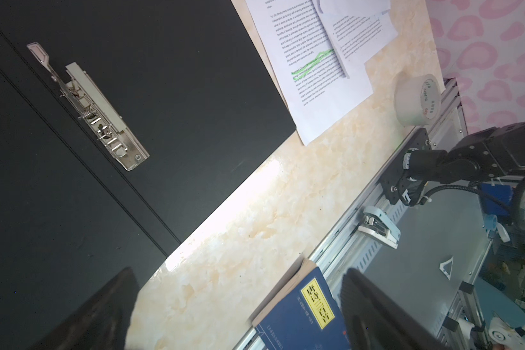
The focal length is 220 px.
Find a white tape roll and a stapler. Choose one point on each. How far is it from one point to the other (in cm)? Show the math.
White tape roll: at (418, 93), depth: about 44.1 cm
Stapler: at (379, 227), depth: about 41.4 cm
Gap in the image plane: about 26.6 cm
Depth gap = 44.1 - 41.4 = 2.7 cm
Straight-line distance = sqrt(gap in the image plane^2 + depth gap^2) = sqrt(26.6^2 + 2.7^2) = 26.7 cm
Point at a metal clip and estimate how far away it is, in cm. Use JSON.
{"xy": [82, 92], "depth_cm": 22.2}
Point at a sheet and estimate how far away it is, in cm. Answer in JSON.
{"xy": [321, 92], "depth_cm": 37.4}
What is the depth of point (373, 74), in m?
0.438
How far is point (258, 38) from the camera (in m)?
0.315
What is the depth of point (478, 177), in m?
0.371
